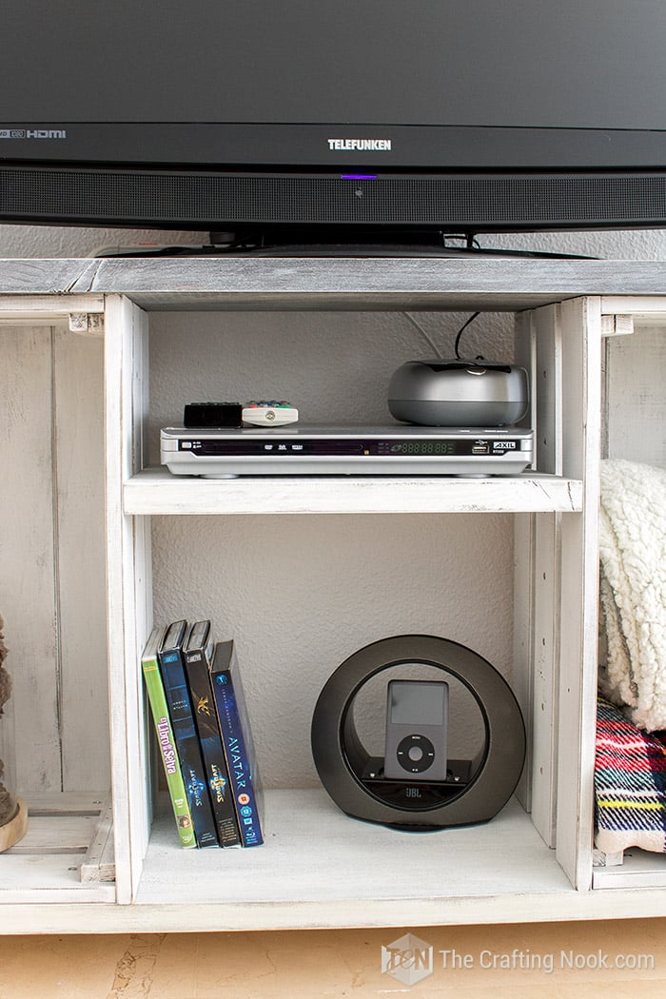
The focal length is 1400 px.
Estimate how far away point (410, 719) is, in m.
1.25
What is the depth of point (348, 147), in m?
1.12
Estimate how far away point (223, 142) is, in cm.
111.6
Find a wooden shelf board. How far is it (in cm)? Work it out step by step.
Pixel: (346, 496)
Edges: (127, 496), (578, 496)
Apparent size = 578 − 127 = 451 px
True size ≈ 35.2 cm
Depth = focal length × true size ÷ apparent size = 1400 × 35.2 ÷ 451 = 109.3 cm
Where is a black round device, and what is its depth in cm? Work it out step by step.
Pixel: (418, 738)
Edges: (314, 722), (523, 754)
Apparent size = √((523 − 314)² + (754 − 722)²) = 211 px
True size ≈ 18.9 cm
Depth = focal length × true size ÷ apparent size = 1400 × 18.9 ÷ 211 = 125.4 cm
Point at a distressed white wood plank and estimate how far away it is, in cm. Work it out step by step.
Pixel: (125, 591)
Edges: (125, 301), (125, 900)
Apparent size = 900 − 301 = 599 px
True size ≈ 47.4 cm
Depth = focal length × true size ÷ apparent size = 1400 × 47.4 ÷ 599 = 110.8 cm
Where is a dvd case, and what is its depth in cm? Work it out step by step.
Pixel: (237, 741)
Edges: (221, 641), (255, 845)
Apparent size = √((255 − 221)² + (845 − 641)²) = 207 px
True size ≈ 17.6 cm
Depth = focal length × true size ÷ apparent size = 1400 × 17.6 ÷ 207 = 119.0 cm
